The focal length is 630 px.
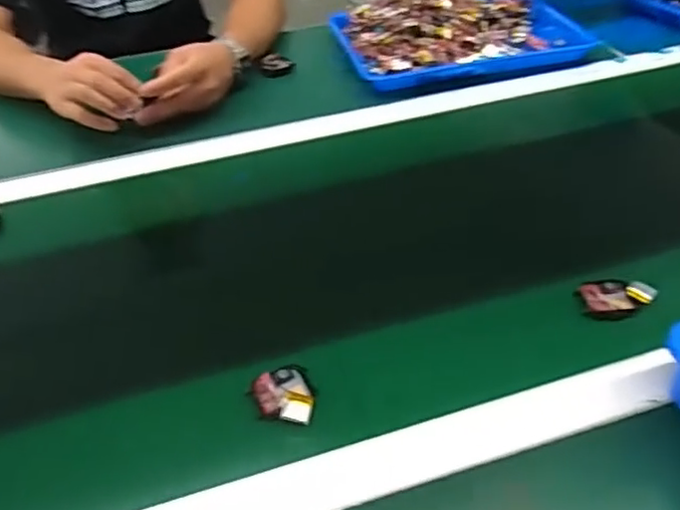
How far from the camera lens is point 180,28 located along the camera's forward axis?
3.624 feet

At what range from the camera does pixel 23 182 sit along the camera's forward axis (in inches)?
26.70

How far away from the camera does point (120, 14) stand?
1050 mm

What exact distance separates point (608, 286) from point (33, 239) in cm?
58.4

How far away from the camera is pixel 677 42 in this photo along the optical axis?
0.864 metres

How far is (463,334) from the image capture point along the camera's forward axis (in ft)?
1.860

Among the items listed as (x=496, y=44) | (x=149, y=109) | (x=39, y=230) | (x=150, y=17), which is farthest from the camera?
(x=150, y=17)

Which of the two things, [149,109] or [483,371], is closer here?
[483,371]

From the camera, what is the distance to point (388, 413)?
0.531m

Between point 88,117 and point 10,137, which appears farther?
point 10,137

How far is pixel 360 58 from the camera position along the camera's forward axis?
2.729 feet

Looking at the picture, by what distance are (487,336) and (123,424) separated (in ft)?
1.047

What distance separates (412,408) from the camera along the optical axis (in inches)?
21.45

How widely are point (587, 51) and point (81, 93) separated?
0.650 m

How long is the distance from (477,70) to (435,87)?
65mm

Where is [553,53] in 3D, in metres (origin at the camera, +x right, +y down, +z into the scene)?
(0.288, -0.272, 0.844)

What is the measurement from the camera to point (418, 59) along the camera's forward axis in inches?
32.54

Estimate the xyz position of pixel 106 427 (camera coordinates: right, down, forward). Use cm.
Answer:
(-17.2, 12.7, 46.0)

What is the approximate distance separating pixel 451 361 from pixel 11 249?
474mm

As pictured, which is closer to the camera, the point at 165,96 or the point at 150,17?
the point at 165,96

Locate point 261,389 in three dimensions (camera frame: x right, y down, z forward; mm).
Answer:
(-58, 100, 464)

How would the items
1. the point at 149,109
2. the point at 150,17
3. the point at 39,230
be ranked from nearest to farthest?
1. the point at 39,230
2. the point at 149,109
3. the point at 150,17

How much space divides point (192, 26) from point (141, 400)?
85.4cm
